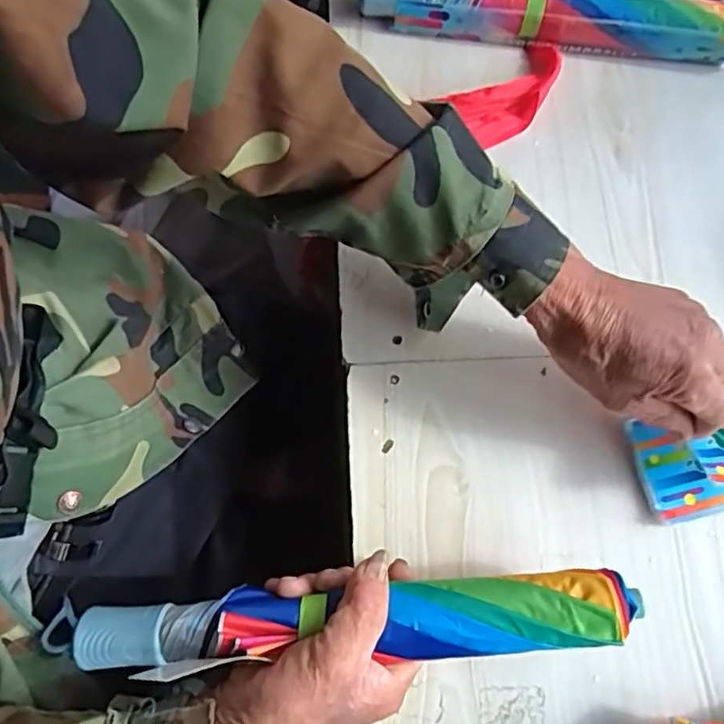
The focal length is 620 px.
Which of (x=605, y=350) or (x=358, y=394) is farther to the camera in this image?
(x=358, y=394)

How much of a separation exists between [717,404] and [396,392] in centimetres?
21.5

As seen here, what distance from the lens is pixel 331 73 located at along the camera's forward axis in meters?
0.336

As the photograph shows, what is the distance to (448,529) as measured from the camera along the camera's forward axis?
1.447ft

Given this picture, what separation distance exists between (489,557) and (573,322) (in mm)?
181

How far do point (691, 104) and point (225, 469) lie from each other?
545 millimetres

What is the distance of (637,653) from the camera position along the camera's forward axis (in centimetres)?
41.5

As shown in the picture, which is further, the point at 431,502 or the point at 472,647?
the point at 431,502

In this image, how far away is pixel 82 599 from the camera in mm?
455

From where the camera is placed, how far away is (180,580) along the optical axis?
494mm

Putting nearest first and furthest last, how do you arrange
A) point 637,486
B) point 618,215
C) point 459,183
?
1. point 459,183
2. point 637,486
3. point 618,215

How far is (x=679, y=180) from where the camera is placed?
21.27 inches

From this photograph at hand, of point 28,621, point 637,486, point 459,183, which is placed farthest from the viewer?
point 637,486

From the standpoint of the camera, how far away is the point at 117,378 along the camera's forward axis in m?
0.444

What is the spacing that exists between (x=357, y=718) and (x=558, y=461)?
8.80 inches

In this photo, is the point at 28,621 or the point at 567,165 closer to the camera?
the point at 28,621

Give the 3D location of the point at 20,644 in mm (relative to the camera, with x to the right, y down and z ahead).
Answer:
(-224, 186, 413)

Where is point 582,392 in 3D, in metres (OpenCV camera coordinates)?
(0.167, 0.024, 0.465)

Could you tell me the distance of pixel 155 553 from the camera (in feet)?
1.618

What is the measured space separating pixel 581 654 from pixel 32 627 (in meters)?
0.364

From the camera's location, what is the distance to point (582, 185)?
1.759 ft

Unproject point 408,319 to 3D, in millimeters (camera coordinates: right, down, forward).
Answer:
(37, -33, 493)

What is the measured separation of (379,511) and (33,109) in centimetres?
31.4
